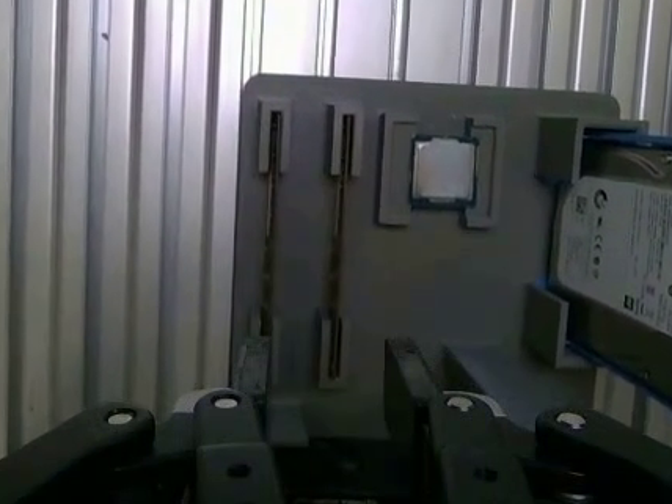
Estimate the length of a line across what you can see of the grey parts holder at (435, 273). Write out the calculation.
Physical span ≈ 17.1 cm
Edges: (236, 232), (549, 253)
Apparent span = √((549 − 236)² + (253 − 232)²) = 314 px
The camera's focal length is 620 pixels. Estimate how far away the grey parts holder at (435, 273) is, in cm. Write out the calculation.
Distance = focal length × physical span / apparent span = 620 × 17.1 / 314 = 33.8 cm
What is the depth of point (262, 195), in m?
0.32
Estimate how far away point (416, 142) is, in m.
0.32
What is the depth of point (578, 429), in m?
0.10
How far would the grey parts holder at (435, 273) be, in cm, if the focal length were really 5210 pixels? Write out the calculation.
Distance = focal length × physical span / apparent span = 5210 × 17.1 / 314 = 283.7 cm
